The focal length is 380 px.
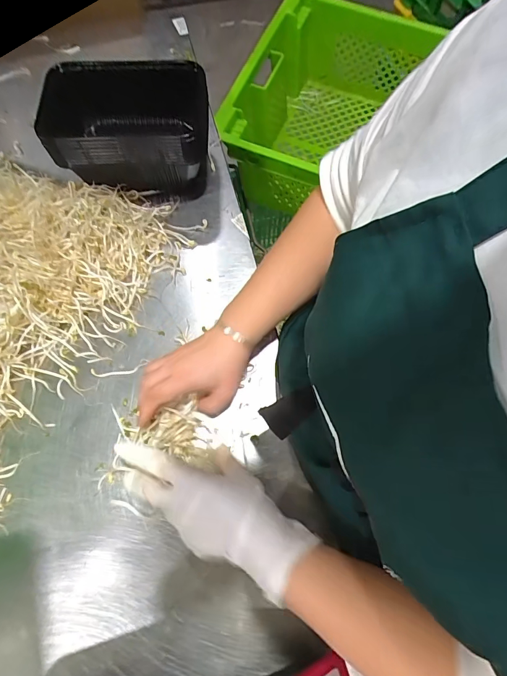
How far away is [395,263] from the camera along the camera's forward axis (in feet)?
0.70

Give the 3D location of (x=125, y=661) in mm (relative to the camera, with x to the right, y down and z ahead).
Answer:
(-112, 284, 335)

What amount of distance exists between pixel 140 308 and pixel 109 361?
0.232ft

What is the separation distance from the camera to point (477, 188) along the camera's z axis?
18.5 centimetres

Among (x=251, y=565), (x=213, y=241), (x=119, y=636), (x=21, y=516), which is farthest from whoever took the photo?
(x=213, y=241)

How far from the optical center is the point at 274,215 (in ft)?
3.12

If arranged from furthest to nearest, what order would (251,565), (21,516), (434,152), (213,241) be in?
(213,241)
(21,516)
(251,565)
(434,152)

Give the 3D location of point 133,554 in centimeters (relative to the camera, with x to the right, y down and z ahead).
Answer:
(-11.4, 20.7, 36.3)

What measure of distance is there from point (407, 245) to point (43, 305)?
0.38 m

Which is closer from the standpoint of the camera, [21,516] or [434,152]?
[434,152]

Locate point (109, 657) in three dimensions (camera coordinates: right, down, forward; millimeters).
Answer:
(-127, 282, 335)

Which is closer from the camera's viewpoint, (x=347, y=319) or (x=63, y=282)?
(x=347, y=319)

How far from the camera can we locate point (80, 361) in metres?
0.43

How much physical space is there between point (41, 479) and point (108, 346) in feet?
0.49

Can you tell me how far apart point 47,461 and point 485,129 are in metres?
0.45

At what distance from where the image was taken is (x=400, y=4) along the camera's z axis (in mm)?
1054

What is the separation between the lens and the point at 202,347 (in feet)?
1.23

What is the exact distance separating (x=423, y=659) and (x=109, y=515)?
0.28 meters

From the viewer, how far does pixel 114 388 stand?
41.9cm

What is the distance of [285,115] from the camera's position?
0.86 metres

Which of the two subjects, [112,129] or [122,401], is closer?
[122,401]

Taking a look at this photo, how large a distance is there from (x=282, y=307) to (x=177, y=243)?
0.605 feet

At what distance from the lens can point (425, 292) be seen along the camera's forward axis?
0.640 ft
